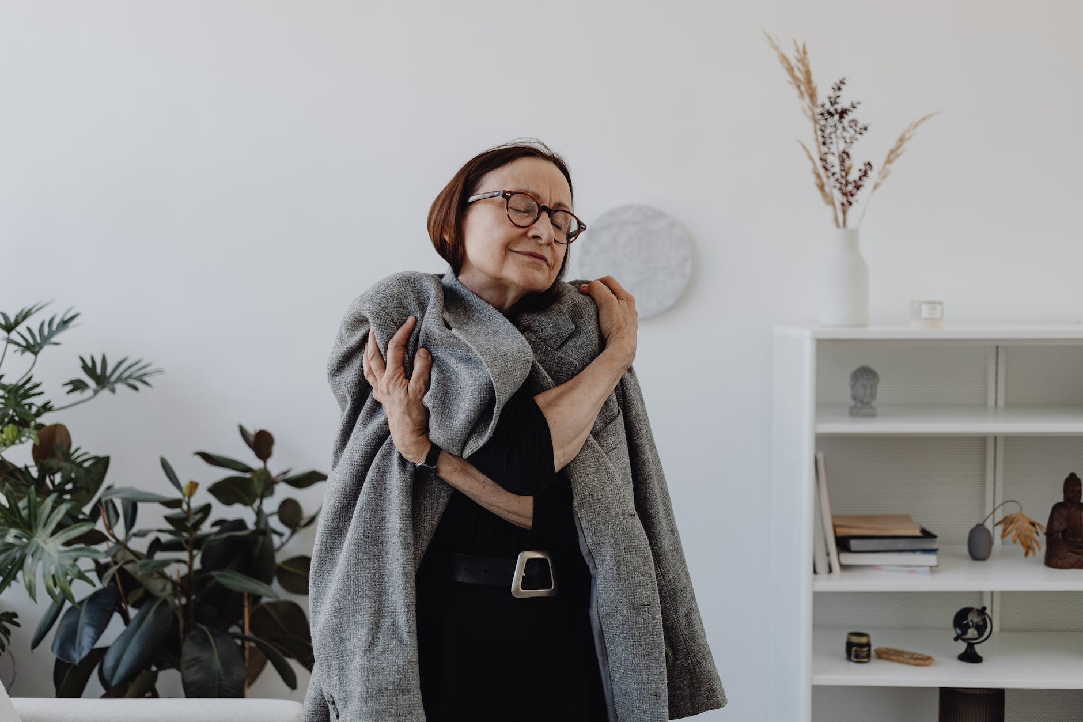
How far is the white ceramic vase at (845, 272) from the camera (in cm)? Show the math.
Endpoints: (848, 228), (845, 326)
True size ≈ 24.7 cm
Apparent size = √((848 − 845)² + (326 − 228)²) = 98 px
Focal length ≈ 890 px
Distance from the camera = focal length × true size ÷ apparent size = 890 × 24.7 ÷ 98 = 224.3 cm
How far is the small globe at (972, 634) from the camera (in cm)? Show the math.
Endpoints: (972, 606), (972, 663)
True size ≈ 14.0 cm
Apparent size = 663 − 606 = 57 px
Distance from the camera = focal length × true size ÷ apparent size = 890 × 14.0 ÷ 57 = 218.6 cm
